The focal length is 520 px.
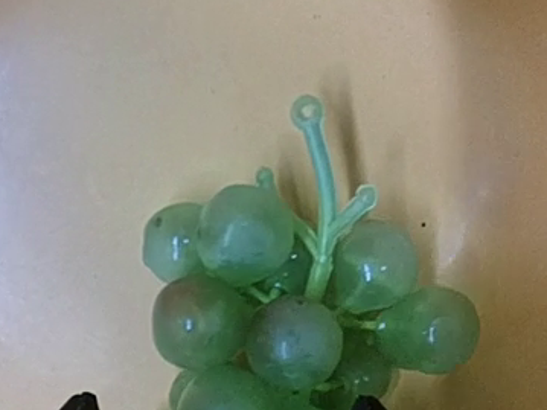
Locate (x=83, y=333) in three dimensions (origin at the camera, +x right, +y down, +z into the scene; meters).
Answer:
(-0.047, 0.033, 0.123)

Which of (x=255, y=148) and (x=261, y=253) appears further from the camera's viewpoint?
(x=255, y=148)

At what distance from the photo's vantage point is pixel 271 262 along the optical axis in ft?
0.327

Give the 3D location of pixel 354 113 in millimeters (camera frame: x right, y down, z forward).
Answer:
(19, -21, 119)

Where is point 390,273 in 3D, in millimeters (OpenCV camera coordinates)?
(24, 14, 103)

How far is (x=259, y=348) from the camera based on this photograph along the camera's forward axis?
0.095 metres

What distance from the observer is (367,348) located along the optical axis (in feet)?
0.357

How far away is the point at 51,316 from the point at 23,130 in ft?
0.154

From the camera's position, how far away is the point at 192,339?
96 millimetres

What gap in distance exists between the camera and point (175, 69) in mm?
113

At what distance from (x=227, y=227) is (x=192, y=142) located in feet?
0.094

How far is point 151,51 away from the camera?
11.1 cm

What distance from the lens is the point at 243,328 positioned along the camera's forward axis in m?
0.099

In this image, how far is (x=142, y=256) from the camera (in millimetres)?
112

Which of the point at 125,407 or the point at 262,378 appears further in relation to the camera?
the point at 125,407

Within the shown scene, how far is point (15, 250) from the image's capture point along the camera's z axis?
0.116 meters

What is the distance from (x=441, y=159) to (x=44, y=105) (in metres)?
0.093

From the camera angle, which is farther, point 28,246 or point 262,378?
point 28,246

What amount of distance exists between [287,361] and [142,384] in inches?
2.11

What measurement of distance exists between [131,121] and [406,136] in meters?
0.063

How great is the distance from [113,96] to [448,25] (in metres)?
0.077
